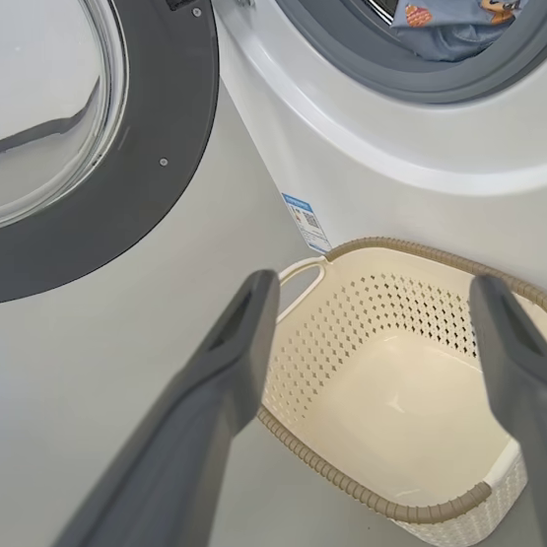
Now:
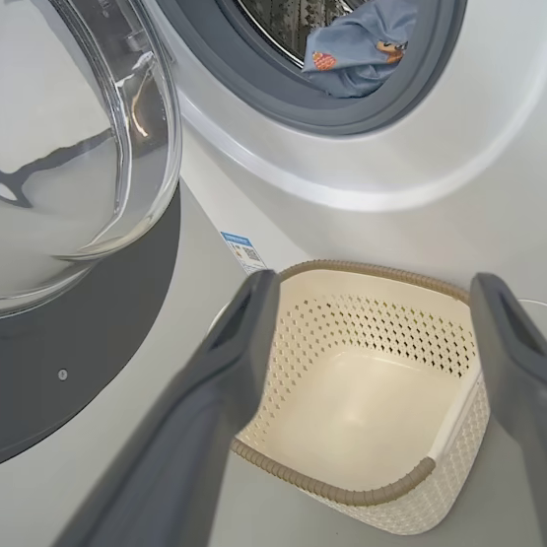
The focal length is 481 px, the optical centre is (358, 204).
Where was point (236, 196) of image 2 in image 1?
[301, 158]
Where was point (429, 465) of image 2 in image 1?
[484, 491]
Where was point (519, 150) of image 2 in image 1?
out of view
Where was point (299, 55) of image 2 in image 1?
[387, 8]
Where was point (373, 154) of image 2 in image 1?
[461, 128]
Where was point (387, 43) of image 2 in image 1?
[494, 1]
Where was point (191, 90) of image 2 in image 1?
[266, 37]
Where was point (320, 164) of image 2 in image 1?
[398, 133]
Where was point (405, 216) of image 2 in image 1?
[489, 203]
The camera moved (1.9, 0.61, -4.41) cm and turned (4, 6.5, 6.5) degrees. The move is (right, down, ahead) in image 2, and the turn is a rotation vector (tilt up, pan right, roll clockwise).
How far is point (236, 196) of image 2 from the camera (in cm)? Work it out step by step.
Same point in image 1: (301, 158)
Lens distortion: small
Without the rotation = (301, 158) rotated by (-4, -6.5, -6.5) degrees = (242, 201)
Disparity in x = 242 − 236 = 6 px, too small to triangulate
Depth ≈ 61.6 cm
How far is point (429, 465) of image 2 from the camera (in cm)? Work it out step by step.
Same point in image 1: (484, 491)
Lens distortion: small
Without the rotation = (484, 491) rotated by (-4, -6.5, -6.5) degrees = (465, 516)
Disparity in y = 516 − 465 = 51 px
Pixels from centre = 516 − 204 = 312 px
Depth = (focal length × move down − pixels from centre × move ahead) / disparity = (481 × 0.61 − 312 × (-4.41)) / 51 = (293.41 − (-1375.92)) / 51 = 1669.33 / 51 = 32.7 cm
